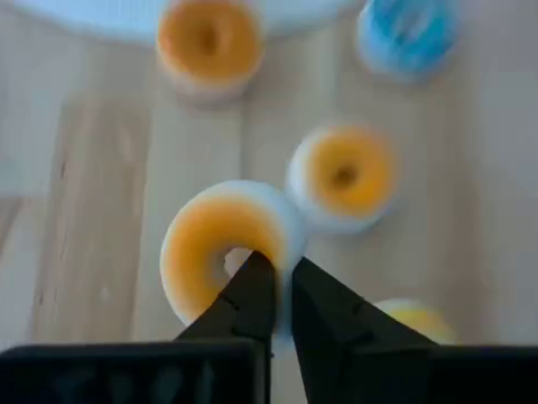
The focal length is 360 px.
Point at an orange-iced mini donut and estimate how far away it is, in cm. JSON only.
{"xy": [209, 43], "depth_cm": 17.0}
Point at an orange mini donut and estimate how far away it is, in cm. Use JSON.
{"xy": [239, 214], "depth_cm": 10.6}
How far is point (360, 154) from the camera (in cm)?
16.7
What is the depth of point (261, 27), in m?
0.192
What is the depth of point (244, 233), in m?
0.106
